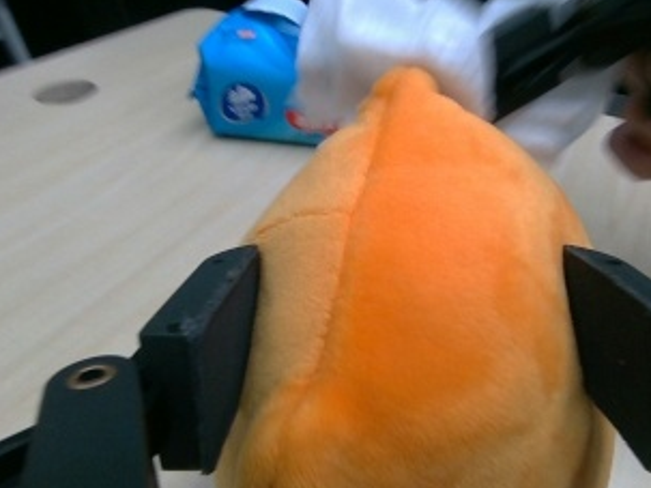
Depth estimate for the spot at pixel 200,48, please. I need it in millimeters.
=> ~328 mm
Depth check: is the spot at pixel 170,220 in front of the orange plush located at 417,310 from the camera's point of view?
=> No
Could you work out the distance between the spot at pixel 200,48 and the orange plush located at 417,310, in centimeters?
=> ~30.6 cm
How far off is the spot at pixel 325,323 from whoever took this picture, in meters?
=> ~0.082 m
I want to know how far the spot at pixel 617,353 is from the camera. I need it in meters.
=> ~0.075 m
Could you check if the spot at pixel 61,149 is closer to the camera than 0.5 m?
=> Yes
